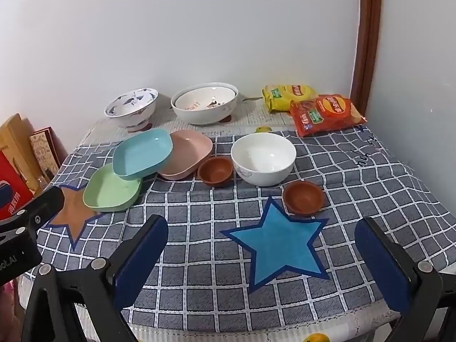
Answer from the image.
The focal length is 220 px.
1. Where would you grab the blue plate at (144, 153), its right or left side, to pull it out toward the nearest side edge of the image?
(1) left (2) right
(1)
2. Ignoring the half of the frame that the small brown bowl at (303, 197) is missing from, which half remains to look at, left or right?
(1) right (2) left
(1)
3. Holding which one near the lens would let the robot see less of the scene, the small brown bowl at (303, 197) or the white bowl at (263, 158)?
(1) the small brown bowl (2) the white bowl
(2)
4. Would a gripper nudging the blue plate at (144, 153) straight to the image's vertical midline push it right or left?
(1) left (2) right
(2)
5. Suppose someone pokes the small brown bowl at (303, 197) so it slides right in the picture; does it go toward the centre or away from the centre of the frame?
(1) away from the centre (2) toward the centre
(1)
